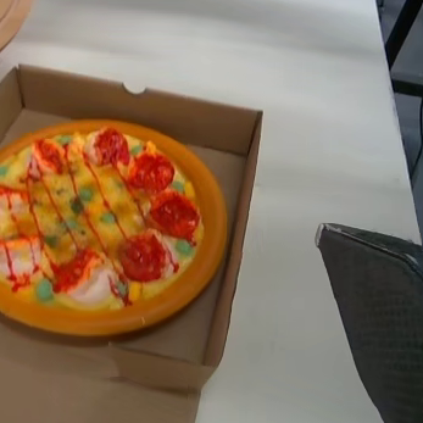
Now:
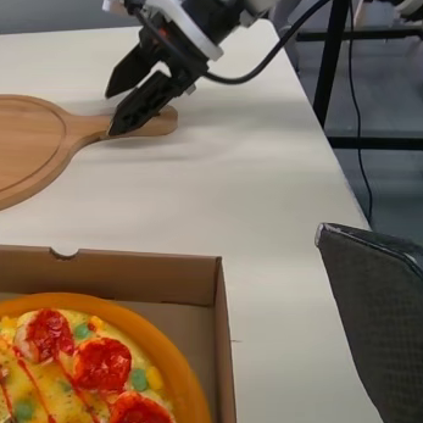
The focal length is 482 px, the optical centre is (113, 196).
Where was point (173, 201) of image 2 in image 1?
[230, 77]
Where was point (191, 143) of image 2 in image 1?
[257, 32]
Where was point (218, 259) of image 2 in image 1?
[260, 113]
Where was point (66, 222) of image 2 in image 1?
[133, 78]
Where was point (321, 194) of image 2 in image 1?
[364, 92]
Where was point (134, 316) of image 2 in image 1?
[182, 147]
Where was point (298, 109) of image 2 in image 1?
[365, 18]
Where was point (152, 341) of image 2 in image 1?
[193, 166]
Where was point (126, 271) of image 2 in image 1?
[181, 113]
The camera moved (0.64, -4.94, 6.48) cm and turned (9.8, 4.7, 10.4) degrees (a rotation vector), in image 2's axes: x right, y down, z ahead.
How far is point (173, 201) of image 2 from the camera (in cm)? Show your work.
Same point in image 1: (230, 77)
Lens distortion: small
Corrected for the turn = (230, 77) rotated by (-9.8, -4.7, -10.4) degrees = (171, 148)
Parallax in y = 148 - 201 = -53 px
Pixels from centre = 148 - 196 = -48 px
Depth = (focal length * move down - pixels from centre * move ahead) / parallax = (482 * (-4.94) - (-48) * 6.48) / (-53) = (-2381.08 - (-311.04)) / (-53) = -2070.04 / (-53) = 39.1 cm
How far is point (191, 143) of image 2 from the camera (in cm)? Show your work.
Same point in image 1: (257, 32)
Lens distortion: small
Corrected for the turn = (257, 32) rotated by (-9.8, -4.7, -10.4) degrees = (187, 103)
Parallax in y = 103 - 143 = -40 px
Pixels from centre = 103 - 196 = -93 px
Depth = (focal length * move down - pixels from centre * move ahead) / parallax = (482 * (-4.94) - (-93) * 6.48) / (-40) = (-2381.08 - (-602.64)) / (-40) = -1778.44 / (-40) = 44.5 cm
